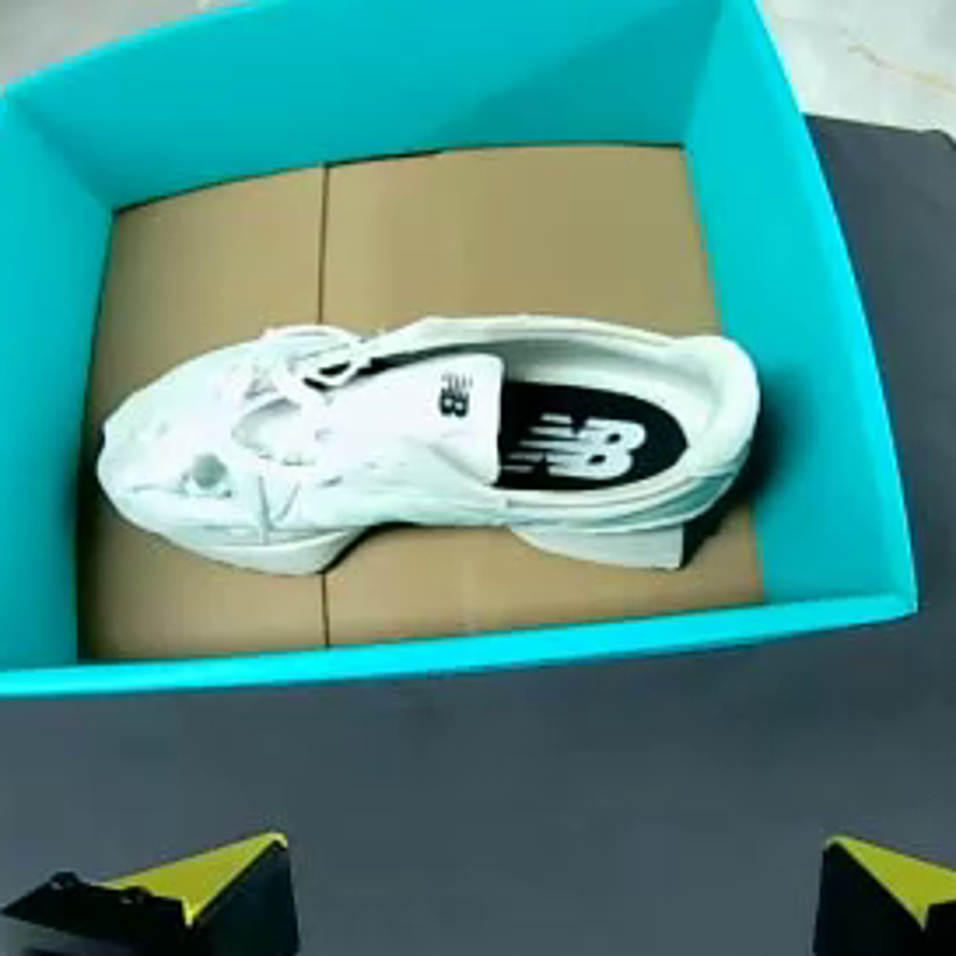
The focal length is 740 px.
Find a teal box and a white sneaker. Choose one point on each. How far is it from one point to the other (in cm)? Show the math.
Teal box: at (523, 54), depth ≈ 29.6 cm
White sneaker: at (586, 435), depth ≈ 30.4 cm
Difference across the image ≈ 20.2 cm
Depth difference = 30.4 − 29.6 = 0.8 cm
Distance = √(difference across the image² + depth difference²) = √(20.2² + 0.8²) = 20.2 cm
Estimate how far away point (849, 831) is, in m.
0.345
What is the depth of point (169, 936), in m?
0.068
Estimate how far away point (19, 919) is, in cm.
6.0
